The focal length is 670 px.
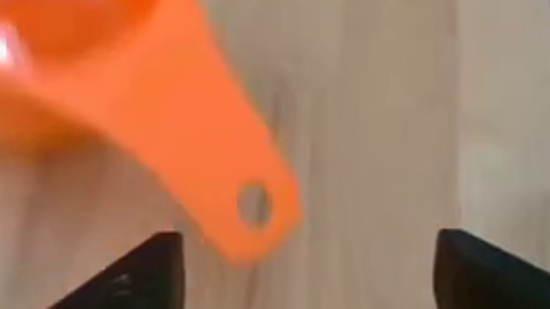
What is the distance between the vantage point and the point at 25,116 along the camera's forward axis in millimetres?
167

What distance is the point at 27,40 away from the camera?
0.205 metres

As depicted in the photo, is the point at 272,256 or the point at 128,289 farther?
the point at 272,256

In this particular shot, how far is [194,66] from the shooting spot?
16.4cm

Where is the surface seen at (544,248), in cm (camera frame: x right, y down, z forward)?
(9.1, 3.2, 22.9)

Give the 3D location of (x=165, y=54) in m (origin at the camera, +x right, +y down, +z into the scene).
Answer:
(-0.026, -0.024, 0.160)

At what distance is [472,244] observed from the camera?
10.0cm

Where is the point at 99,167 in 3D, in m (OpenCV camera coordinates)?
(-0.052, 0.004, 0.197)

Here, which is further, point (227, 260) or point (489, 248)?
point (227, 260)

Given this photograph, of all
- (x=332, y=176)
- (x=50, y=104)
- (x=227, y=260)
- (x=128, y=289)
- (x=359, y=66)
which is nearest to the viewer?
(x=128, y=289)

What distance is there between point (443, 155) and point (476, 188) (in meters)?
0.016

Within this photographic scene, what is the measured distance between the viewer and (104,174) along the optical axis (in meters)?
0.197

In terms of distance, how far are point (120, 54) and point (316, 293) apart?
0.305 ft

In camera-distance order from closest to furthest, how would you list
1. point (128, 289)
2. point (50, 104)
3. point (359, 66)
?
point (128, 289)
point (50, 104)
point (359, 66)

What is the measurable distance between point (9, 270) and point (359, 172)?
11.2cm

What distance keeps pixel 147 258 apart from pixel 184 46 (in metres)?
0.081

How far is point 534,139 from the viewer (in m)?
0.247

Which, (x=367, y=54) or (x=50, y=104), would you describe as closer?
(x=50, y=104)

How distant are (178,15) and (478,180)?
0.125 meters

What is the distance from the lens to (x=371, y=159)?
22.4 cm

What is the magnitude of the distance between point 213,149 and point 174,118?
0.042ft

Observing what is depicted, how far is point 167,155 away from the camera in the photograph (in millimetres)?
159

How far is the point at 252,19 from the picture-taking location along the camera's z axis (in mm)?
234
